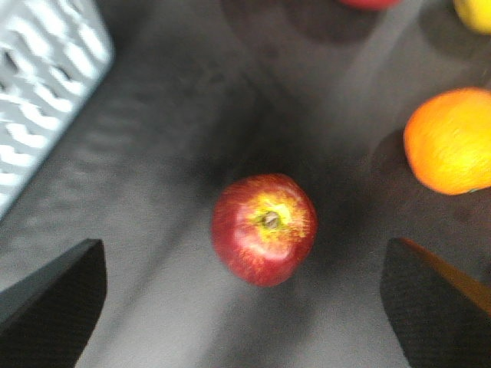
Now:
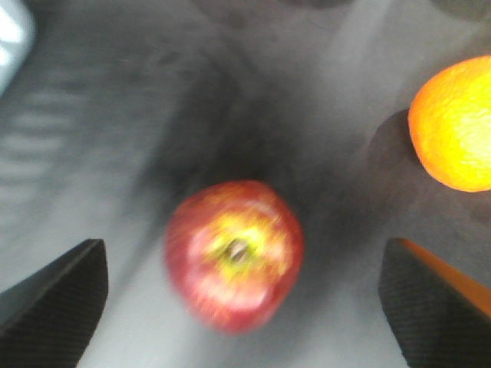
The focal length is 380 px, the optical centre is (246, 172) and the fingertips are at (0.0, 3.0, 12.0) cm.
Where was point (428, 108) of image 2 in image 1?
[418, 127]
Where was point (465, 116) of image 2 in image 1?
[443, 135]
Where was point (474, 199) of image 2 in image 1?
[453, 201]
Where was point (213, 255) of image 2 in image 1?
[253, 221]
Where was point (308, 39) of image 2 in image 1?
[328, 68]
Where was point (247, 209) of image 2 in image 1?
[279, 191]
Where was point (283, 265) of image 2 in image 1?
[302, 233]
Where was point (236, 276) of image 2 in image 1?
[269, 236]
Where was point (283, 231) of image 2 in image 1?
[304, 208]
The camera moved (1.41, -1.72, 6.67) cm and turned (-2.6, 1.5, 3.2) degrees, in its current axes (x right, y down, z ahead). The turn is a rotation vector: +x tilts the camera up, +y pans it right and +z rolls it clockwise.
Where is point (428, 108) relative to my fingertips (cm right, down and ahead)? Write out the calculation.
Same point in image 1: (418, 127)
Lens distortion: small
With the camera's turn undone = (418, 127) rotated by (2.6, -1.5, -3.2) degrees = (404, 101)
Disparity in x = 404 − 428 = -24 px
Pixels from centre = 404 − 246 = 158 px
Depth = (focal length × move right − pixels from centre × move ahead) / disparity = (380 × 1.41 − 158 × 6.67) / (-24) = (535.8 − 1053.86) / (-24) = -518.06 / (-24) = 21.6 cm
Right of the camera ≈ 10.2 cm
Down from the camera ≈ -3.6 cm
Offset = (right, down, depth) − fingertips = (10.2, -3.6, 21.6) − (0.0, 3.0, 12.0) = (10.2, -6.6, 9.6) cm
Between the fingers? no
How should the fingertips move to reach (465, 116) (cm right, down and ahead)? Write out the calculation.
Same point in image 1: (443, 135)
Lens distortion: small
With the camera's turn undone = (443, 135) rotated by (2.6, -1.5, -3.2) degrees = (429, 107)
Disparity in x = 429 − 465 = -36 px
Pixels from centre = 429 − 246 = 183 px
Depth = (focal length × move right − pixels from centre × move ahead) / disparity = (380 × 1.41 − 183 × 6.67) / (-36) = (535.8 − 1220.61) / (-36) = -684.81 / (-36) = 19.0 cm
Right of the camera ≈ 10.8 cm
Down from the camera ≈ -2.7 cm
Offset = (right, down, depth) − fingertips = (10.8, -2.7, 19.0) − (0.0, 3.0, 12.0) = (10.8, -5.7, 7.0) cm
Between the fingers? no
